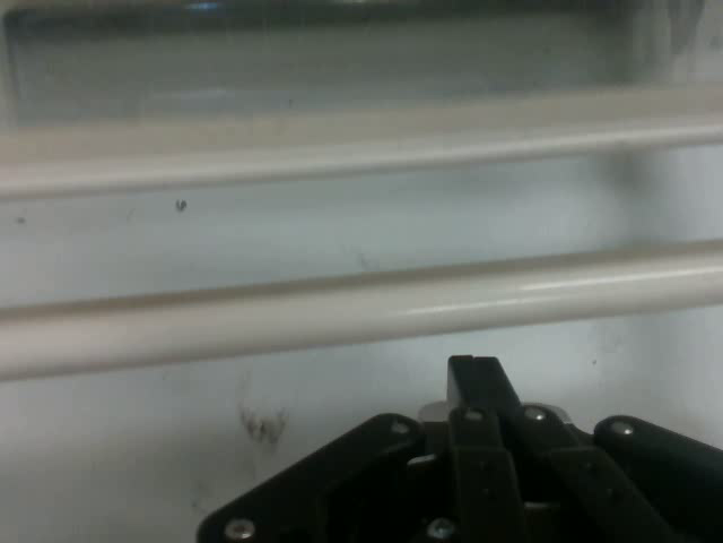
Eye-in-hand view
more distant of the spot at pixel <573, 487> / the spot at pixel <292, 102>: The spot at pixel <292, 102>
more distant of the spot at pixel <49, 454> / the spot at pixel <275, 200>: The spot at pixel <275, 200>
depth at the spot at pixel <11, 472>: 27.7 centimeters
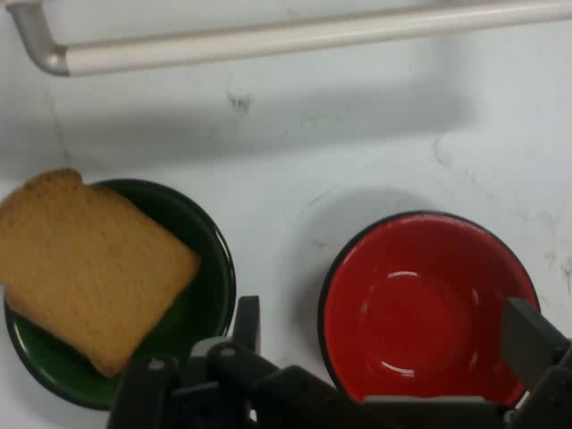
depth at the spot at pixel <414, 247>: 41.2 centimeters
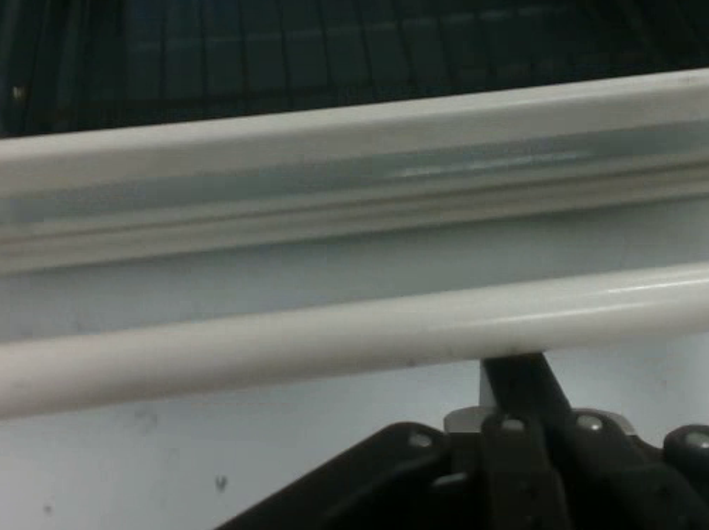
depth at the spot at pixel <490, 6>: 56.9 centimeters
